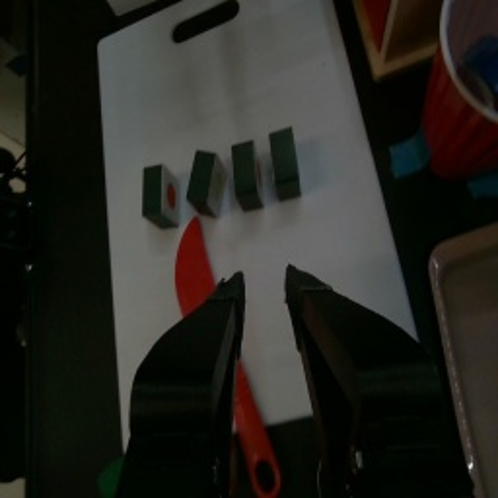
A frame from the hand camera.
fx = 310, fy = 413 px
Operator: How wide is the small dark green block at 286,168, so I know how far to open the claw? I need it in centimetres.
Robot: approx. 2.0 centimetres
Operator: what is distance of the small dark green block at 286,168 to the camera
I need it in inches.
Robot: approx. 10.3 inches
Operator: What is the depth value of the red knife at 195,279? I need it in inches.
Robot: approx. 11.6 inches
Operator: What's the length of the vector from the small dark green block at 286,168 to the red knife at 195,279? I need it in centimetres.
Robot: approx. 11.7 centimetres
